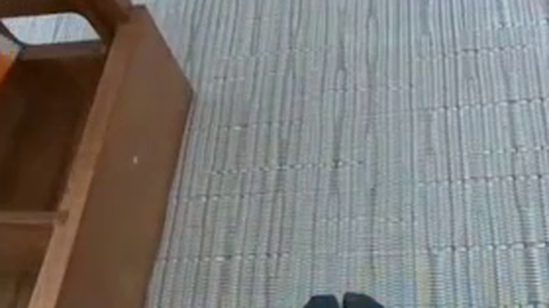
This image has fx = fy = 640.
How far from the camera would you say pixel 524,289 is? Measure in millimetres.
Approximately 190 mm.
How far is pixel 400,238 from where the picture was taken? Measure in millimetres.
Around 209 mm.
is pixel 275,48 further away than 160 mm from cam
yep
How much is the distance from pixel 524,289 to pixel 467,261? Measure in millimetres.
It comes to 19 mm.
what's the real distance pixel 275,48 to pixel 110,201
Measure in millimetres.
Around 106 mm.
